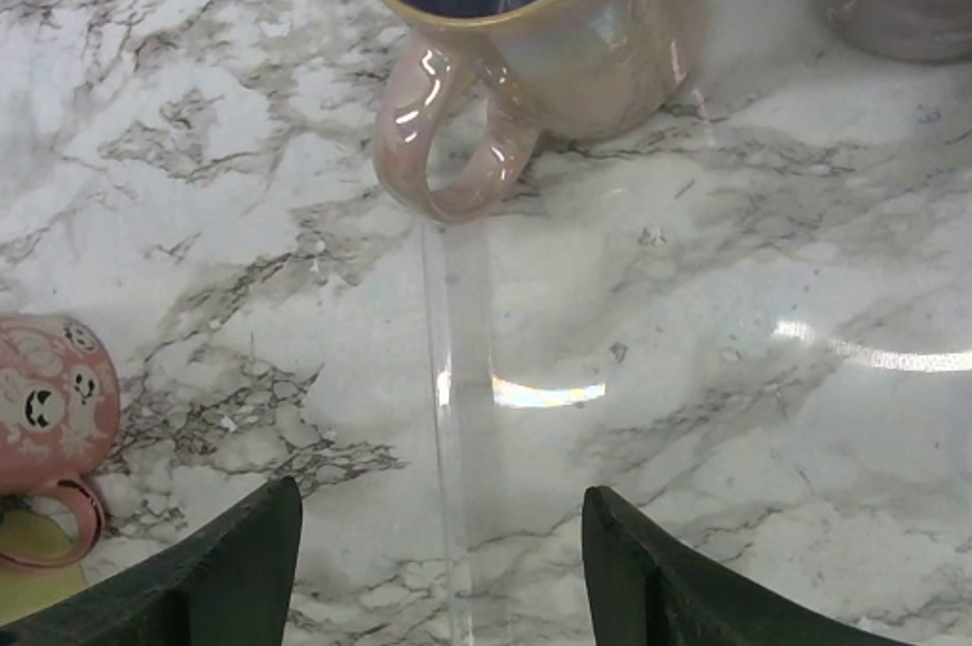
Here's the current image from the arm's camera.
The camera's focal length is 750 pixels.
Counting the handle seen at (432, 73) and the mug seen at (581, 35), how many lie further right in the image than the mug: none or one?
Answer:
none
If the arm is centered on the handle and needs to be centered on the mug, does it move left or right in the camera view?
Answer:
right
